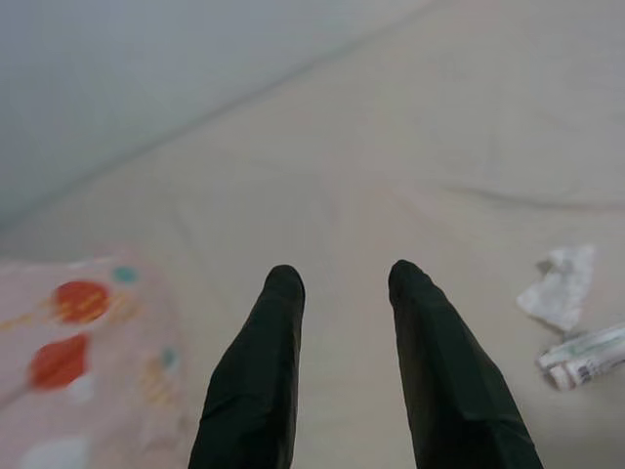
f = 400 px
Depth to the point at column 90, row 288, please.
The camera is 17.8 inches from the point at column 90, row 288.
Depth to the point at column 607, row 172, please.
The camera is 18.6 inches from the point at column 607, row 172.
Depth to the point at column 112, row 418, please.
The camera is 13.9 inches from the point at column 112, row 418.
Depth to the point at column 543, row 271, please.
The camera is 16.4 inches from the point at column 543, row 271.
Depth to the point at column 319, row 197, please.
The camera is 22.8 inches from the point at column 319, row 197.
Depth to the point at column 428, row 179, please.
The camera is 21.4 inches from the point at column 428, row 179.
